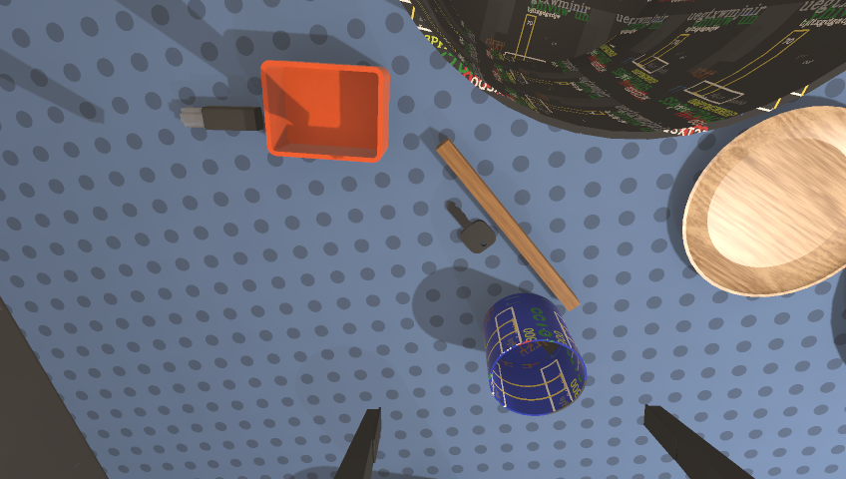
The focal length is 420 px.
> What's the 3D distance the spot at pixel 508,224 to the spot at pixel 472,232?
27 millimeters
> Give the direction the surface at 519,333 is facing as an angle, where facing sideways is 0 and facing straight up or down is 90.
1 deg
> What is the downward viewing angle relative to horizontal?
67 deg
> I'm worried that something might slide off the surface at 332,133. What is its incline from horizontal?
0 deg
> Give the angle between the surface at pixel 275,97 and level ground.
90 deg
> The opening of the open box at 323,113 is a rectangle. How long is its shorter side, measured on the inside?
48 millimeters
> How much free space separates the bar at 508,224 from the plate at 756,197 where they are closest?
79 millimeters
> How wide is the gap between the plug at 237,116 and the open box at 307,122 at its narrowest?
14 millimeters
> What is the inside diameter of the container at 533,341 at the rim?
61 millimeters
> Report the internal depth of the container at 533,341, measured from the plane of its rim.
52 millimeters
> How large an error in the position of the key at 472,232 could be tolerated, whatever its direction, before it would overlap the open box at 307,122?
56 millimeters
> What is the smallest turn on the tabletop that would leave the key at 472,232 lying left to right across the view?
49 deg
